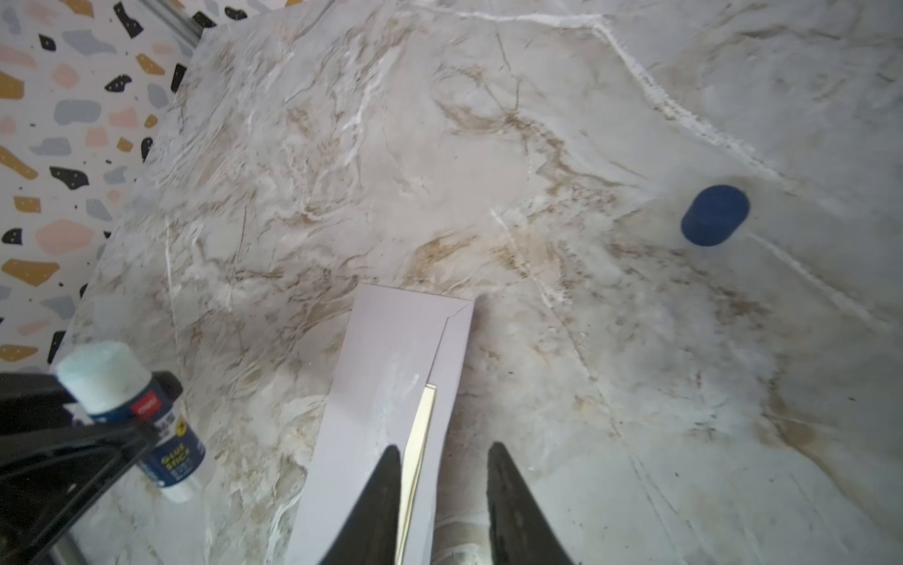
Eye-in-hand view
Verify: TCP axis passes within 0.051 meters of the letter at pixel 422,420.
No
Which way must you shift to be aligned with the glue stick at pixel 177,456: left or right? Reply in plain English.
The side of the gripper that the glue stick at pixel 177,456 is on is the left.
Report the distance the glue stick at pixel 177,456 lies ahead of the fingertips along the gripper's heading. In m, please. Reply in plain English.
The axial distance from the jaws to the glue stick at pixel 177,456 is 0.051 meters.
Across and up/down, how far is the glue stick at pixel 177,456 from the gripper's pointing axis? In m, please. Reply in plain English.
To line the gripper up with the glue stick at pixel 177,456 in its own frame, it should move 0.140 meters left and 0.066 meters down.
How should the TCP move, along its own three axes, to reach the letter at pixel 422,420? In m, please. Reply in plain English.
Using the gripper's own axes, the move from the fingertips to the letter at pixel 422,420 is 0.014 meters left, 0.103 meters down and 0.103 meters forward.
